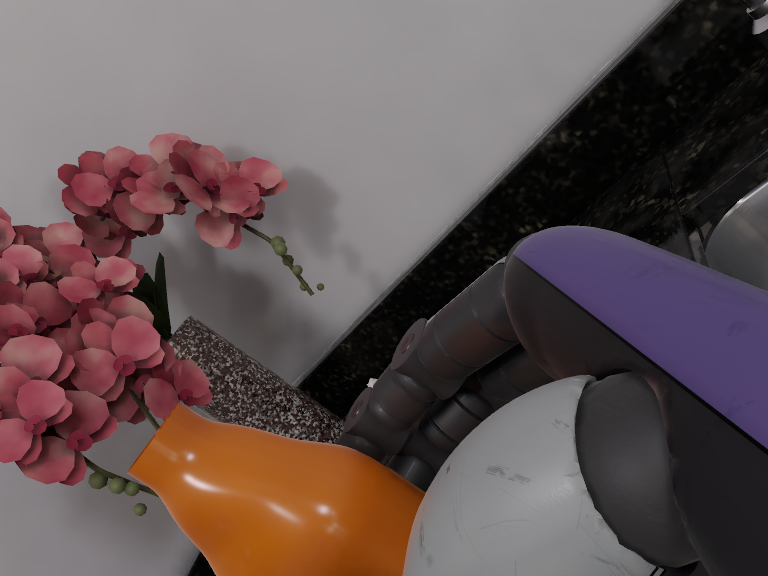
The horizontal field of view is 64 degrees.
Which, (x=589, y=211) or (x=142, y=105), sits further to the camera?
(x=142, y=105)

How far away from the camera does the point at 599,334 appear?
142 millimetres

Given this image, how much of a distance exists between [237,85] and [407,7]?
218mm

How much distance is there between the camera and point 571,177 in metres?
0.652

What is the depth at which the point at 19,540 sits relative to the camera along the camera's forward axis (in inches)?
27.56

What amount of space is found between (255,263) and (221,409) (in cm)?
20.5

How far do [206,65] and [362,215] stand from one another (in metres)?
0.248

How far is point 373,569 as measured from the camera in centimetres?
23.2

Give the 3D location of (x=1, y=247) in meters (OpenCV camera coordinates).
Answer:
(-0.418, -0.044, 0.673)

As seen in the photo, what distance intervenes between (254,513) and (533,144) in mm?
527

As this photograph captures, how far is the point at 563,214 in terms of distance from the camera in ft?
2.225

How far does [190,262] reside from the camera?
0.881 meters

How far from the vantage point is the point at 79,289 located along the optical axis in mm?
619

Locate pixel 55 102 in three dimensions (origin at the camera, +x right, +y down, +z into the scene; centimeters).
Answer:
(-41.7, -23.6, 78.3)

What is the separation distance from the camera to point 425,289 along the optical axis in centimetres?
78.1

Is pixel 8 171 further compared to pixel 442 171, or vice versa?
pixel 8 171

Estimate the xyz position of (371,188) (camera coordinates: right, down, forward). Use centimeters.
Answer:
(-1.5, -12.0, 74.1)

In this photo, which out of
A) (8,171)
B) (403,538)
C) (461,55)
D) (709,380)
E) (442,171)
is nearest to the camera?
(709,380)

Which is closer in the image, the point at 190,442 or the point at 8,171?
the point at 190,442

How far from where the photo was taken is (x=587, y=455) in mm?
121

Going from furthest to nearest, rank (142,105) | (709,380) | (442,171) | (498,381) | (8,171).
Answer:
(8,171) → (142,105) → (442,171) → (498,381) → (709,380)

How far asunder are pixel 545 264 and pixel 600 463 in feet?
0.245

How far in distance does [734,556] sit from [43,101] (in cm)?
89.2
